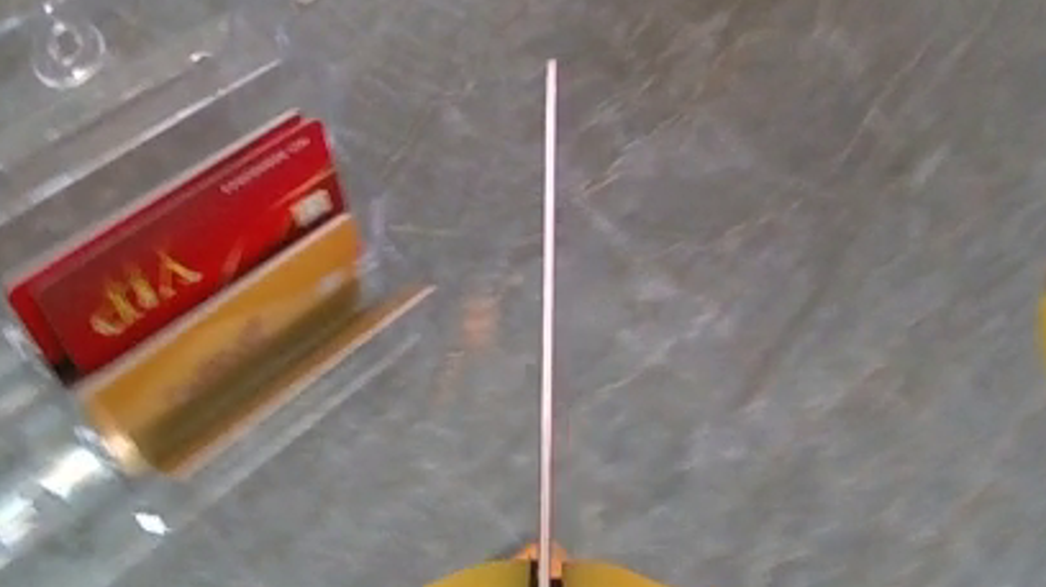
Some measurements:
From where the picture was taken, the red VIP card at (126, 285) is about 25.5cm away.
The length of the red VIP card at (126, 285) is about 8.5cm.
